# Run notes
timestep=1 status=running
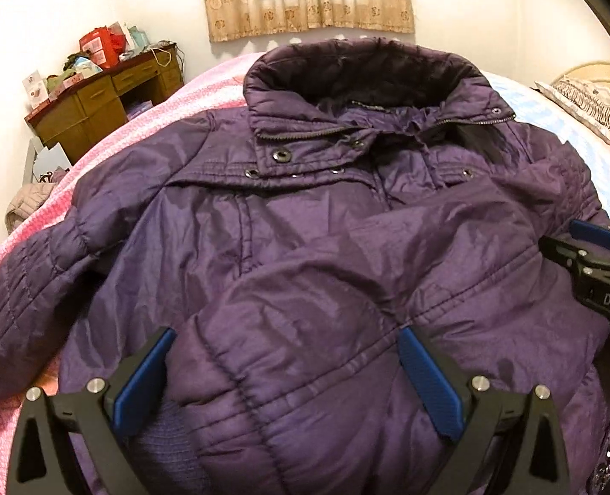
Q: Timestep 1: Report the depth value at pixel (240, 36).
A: Close to 1.312 m.
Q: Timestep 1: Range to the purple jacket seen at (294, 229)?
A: Approximately 0.138 m.
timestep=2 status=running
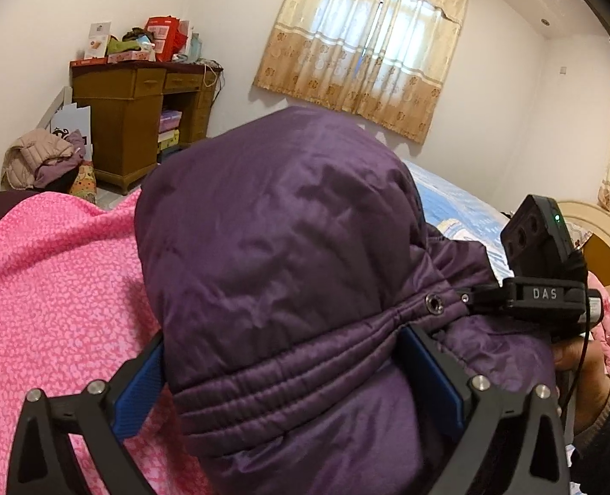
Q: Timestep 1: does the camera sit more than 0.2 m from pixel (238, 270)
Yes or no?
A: no
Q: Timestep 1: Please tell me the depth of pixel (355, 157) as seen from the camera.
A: 0.170 m or so.
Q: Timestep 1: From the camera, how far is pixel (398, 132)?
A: That's 0.171 m.
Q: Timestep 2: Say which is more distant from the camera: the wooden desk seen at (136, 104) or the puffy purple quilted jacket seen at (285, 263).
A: It would be the wooden desk.
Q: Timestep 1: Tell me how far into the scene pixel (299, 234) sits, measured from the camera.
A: Looks like 0.135 m.
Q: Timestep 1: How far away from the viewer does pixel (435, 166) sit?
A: That's 0.164 m.
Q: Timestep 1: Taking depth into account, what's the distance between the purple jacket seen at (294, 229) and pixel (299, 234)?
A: Estimated: 0.005 m.
